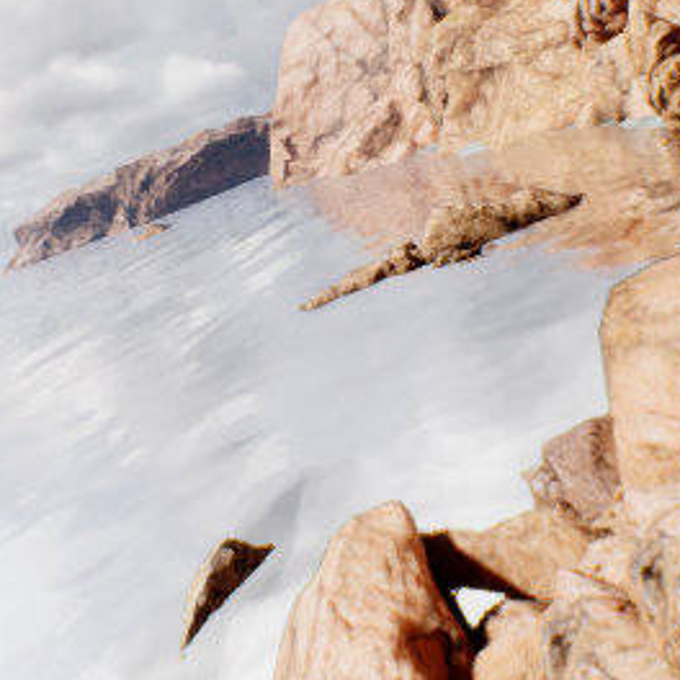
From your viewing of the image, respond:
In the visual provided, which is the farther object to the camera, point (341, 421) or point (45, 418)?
point (45, 418)

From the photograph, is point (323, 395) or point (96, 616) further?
point (323, 395)

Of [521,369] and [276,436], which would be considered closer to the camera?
[521,369]

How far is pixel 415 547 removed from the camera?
34.7ft

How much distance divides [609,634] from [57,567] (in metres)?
24.8

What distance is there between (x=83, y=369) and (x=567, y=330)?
122ft

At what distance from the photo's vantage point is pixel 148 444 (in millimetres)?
37262

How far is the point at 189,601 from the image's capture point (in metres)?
23.5

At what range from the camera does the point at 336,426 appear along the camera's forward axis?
103ft

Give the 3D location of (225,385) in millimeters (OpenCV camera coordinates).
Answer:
(-5827, 1906, 41315)

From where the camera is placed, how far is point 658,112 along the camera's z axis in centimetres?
6152

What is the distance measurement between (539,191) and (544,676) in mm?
44945

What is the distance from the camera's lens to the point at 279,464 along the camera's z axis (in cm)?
2994

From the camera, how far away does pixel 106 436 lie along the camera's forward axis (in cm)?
4073

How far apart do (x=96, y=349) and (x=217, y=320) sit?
1308 centimetres

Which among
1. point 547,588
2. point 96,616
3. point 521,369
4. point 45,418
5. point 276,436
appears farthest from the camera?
point 45,418

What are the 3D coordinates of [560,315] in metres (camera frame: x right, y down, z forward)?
(8.23, -1.28, 33.33)

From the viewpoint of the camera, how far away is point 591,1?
244 feet

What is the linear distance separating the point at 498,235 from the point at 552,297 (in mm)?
13499

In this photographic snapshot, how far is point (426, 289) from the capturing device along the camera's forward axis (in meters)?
44.0

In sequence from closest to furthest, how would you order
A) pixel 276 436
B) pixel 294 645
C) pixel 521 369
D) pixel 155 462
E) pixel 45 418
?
pixel 294 645 < pixel 521 369 < pixel 276 436 < pixel 155 462 < pixel 45 418

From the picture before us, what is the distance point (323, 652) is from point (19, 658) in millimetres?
17715

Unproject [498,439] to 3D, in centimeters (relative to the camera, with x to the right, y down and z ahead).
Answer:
(442, 258, 2591)
